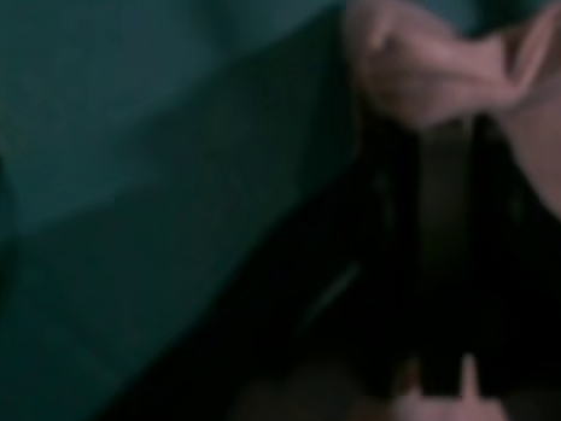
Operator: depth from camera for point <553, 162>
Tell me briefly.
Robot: Measured from the camera, point <553, 162> is 11.0 cm away.
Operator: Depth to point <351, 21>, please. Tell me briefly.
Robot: From the lens, point <351, 21> is about 11.2 cm away.
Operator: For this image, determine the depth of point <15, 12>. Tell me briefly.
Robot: In camera coordinates, point <15, 12> has a depth of 12.0 cm.
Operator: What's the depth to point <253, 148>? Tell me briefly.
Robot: Point <253, 148> has a depth from the camera of 11.9 cm.
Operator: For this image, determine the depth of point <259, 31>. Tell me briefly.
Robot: Point <259, 31> lies at roughly 11.5 cm from the camera.
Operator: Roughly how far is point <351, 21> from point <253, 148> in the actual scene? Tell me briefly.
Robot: A string stretched from point <351, 21> to point <253, 148> would measure 2.8 cm.
